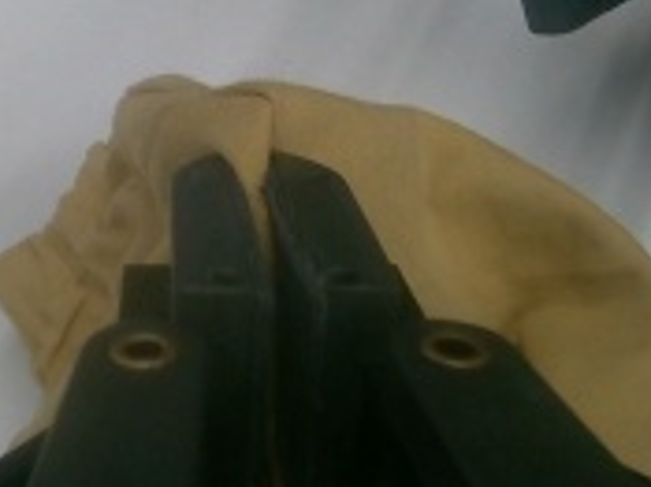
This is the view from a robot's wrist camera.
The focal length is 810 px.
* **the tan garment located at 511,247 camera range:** 14.8 centimeters
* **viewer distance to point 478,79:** 39.4 centimeters
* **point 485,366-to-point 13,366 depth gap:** 22.4 centimeters
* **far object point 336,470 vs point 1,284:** point 1,284
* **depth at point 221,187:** 10.0 centimeters
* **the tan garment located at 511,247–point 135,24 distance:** 27.4 centimeters
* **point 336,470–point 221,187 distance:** 3.6 centimeters
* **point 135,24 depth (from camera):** 37.0 centimeters
